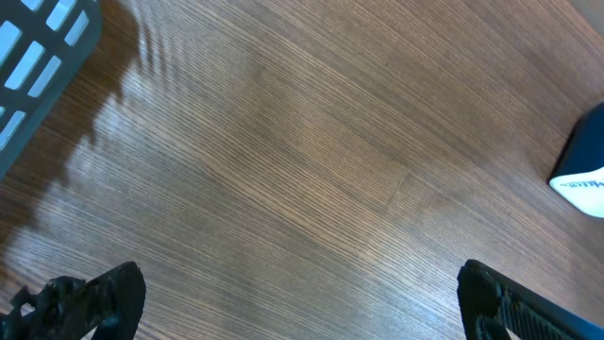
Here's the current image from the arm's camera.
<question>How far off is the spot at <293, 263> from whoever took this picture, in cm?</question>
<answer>26.5</answer>
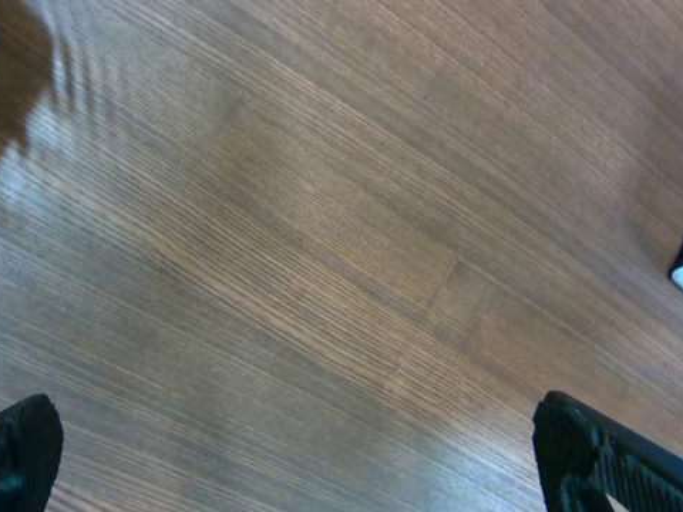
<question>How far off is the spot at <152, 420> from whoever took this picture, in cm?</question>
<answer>23.7</answer>
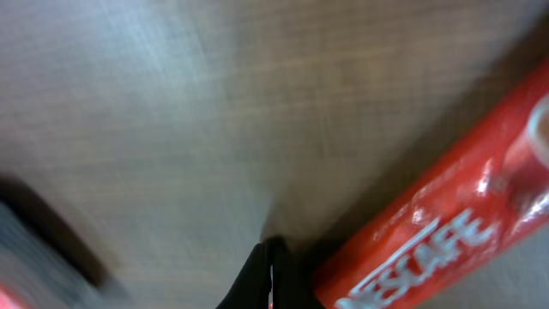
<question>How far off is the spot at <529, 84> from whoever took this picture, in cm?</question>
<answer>6.0</answer>
